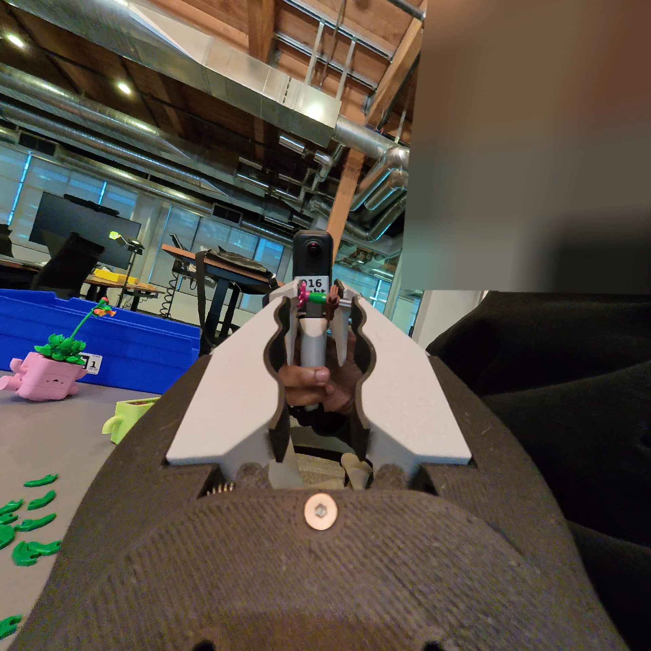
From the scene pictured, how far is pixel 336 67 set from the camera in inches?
106.90

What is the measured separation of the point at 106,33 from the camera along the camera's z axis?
212.4cm

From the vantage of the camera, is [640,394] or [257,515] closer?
[257,515]

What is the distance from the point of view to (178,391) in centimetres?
7.9

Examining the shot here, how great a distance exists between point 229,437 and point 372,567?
4.0cm

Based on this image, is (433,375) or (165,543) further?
(433,375)

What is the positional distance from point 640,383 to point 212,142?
18.295ft

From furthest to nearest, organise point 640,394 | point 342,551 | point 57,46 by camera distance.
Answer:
point 57,46, point 640,394, point 342,551

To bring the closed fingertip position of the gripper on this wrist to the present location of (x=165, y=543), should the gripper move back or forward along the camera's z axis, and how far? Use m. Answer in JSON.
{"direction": "back", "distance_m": 0.107}

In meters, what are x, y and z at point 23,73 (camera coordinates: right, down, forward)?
(-4.036, -3.369, 3.655)

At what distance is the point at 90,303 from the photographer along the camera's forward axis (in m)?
0.56

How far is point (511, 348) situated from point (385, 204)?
3.79 m

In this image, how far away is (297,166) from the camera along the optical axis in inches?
165.28

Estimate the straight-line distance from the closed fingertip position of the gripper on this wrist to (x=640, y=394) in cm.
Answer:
18.6

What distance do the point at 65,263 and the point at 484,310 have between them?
7.991 ft

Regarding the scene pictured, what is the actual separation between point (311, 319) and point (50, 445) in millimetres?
278

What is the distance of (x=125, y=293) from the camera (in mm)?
3705

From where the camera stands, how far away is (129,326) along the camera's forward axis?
42.1 centimetres

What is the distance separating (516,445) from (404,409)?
0.03 meters

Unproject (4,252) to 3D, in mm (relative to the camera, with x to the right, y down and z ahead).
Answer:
(-3326, -754, 2831)

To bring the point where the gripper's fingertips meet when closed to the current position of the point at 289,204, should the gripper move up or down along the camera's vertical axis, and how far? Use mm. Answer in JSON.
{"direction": "up", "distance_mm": 2123}

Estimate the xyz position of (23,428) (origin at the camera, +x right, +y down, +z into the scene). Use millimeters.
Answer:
(-305, 104, 275)

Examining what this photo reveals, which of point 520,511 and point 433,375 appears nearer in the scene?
point 520,511

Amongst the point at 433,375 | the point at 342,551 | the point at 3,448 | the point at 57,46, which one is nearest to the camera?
the point at 342,551

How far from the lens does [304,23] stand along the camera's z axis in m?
2.46

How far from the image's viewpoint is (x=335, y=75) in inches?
112.06

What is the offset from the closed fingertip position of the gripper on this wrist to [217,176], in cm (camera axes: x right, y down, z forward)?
(-178.9, -245.9, 437.1)
